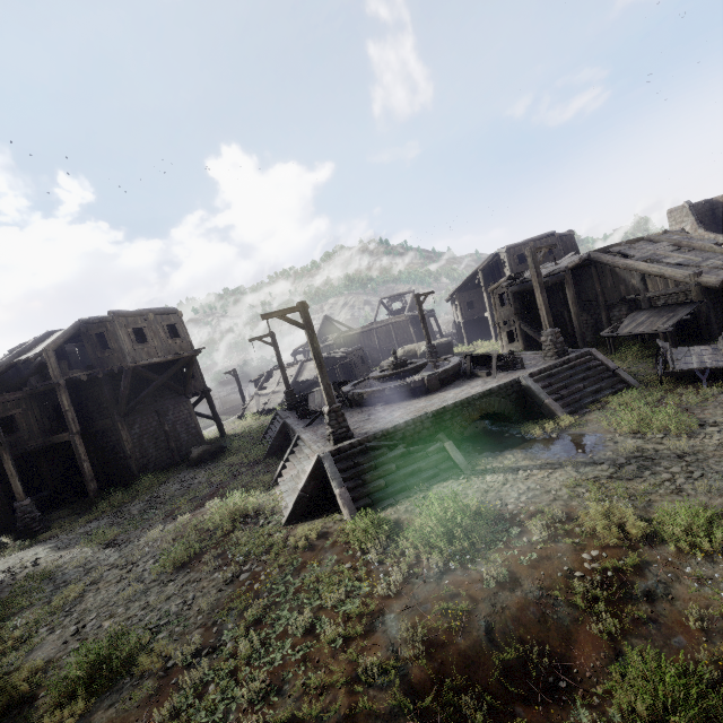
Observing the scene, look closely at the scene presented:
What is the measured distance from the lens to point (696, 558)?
230 inches

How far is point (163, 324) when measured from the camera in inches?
877

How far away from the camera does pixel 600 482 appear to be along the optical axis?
836 cm

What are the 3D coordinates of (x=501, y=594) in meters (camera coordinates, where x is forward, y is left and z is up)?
(6.16, -2.38, -3.98)

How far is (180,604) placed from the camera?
27.1ft

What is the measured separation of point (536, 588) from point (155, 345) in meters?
22.1

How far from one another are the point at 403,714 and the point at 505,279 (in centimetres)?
2380

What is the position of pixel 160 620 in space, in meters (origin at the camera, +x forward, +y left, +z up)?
(7.88, 4.37, -5.65)

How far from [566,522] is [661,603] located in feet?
6.40

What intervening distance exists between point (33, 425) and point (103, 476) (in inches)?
183

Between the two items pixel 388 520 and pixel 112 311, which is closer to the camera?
pixel 388 520

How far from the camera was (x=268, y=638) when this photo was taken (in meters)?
6.52

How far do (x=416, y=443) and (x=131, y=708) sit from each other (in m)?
8.83

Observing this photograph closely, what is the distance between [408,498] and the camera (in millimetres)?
10156

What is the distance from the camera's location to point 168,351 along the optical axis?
22.2m

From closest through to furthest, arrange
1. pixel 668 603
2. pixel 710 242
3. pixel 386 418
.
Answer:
pixel 668 603
pixel 386 418
pixel 710 242

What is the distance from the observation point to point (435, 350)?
80.6ft

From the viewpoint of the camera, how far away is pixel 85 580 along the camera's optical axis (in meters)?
10.7

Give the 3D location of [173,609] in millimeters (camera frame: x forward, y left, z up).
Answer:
(8102, 4215, -5557)

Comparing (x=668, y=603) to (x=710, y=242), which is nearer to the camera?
(x=668, y=603)

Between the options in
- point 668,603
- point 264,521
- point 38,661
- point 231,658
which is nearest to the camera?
point 668,603

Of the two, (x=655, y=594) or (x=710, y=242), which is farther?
(x=710, y=242)

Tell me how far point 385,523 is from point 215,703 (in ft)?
14.7
